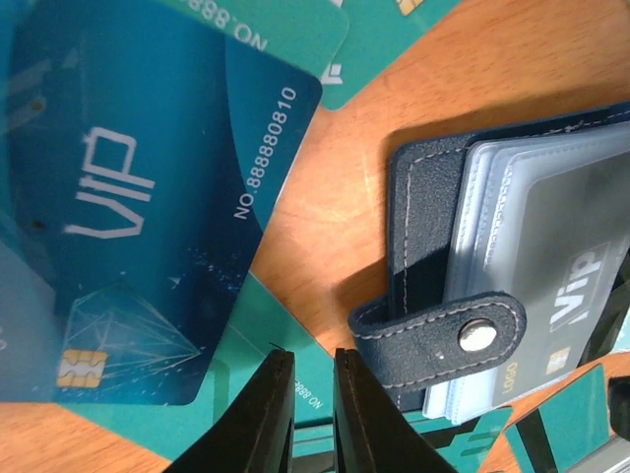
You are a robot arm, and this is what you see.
Of the blue card seen at <128, 217> and the spot at pixel <327, 254>, the shallower in depth is the blue card seen at <128, 217>.
Looking through the camera, the spot at pixel <472, 365> is about 9.8 centimetres away.
Between the spot at pixel <260, 39> and the spot at pixel <462, 351>, the lens is nearest to the spot at pixel <260, 39>.
The z-distance from the camera to the spot at pixel <268, 373> is 7.7 centimetres.
